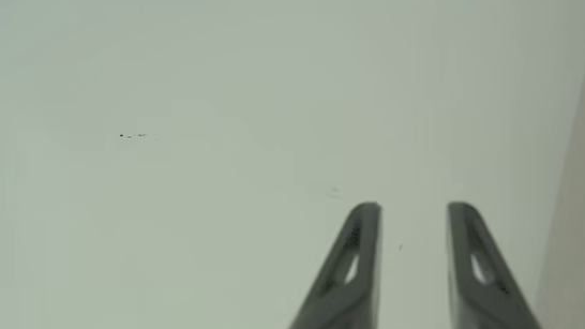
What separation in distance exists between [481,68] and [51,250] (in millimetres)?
696

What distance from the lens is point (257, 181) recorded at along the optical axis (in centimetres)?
73.8

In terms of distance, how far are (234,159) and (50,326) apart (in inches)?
20.63

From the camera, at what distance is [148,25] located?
2.120 ft

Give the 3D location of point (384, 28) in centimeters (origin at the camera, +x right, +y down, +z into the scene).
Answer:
(10.2, -15.2, 58.2)

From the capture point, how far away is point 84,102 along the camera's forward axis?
0.721 m

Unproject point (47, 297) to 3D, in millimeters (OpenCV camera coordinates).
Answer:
(-396, 221, 952)

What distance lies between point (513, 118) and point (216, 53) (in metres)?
0.359

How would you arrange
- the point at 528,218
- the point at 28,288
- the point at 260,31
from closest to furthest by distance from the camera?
the point at 260,31 < the point at 528,218 < the point at 28,288

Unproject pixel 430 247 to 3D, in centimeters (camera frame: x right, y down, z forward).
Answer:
(19.9, 12.0, 74.2)

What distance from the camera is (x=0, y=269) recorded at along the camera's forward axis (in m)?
0.940

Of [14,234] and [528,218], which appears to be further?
[14,234]

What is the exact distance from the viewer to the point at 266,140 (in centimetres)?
69.9

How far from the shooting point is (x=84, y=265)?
0.886 m

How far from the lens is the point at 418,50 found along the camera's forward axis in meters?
0.586

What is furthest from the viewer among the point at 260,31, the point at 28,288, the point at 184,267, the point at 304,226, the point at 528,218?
the point at 28,288

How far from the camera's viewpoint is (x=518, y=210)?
67.4 cm

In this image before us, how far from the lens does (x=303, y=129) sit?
678 mm

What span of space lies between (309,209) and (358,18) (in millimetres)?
283

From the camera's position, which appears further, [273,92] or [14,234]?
[14,234]

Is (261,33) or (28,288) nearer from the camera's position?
(261,33)

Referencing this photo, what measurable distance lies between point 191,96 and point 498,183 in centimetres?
40.5

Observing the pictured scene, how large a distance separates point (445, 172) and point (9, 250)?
0.684m
